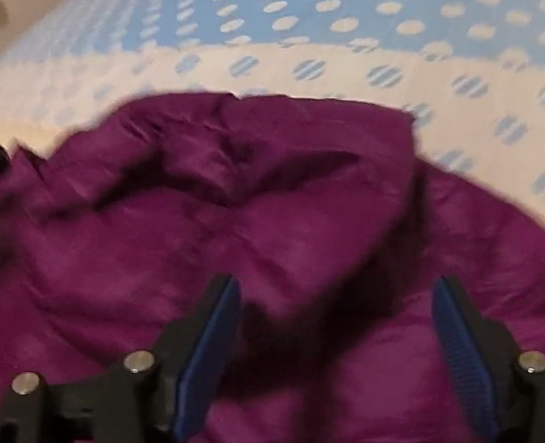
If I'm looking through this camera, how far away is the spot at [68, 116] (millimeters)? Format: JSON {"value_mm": 434}
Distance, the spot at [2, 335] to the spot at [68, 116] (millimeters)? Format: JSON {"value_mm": 296}
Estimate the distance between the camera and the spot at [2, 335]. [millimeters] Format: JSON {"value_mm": 223}
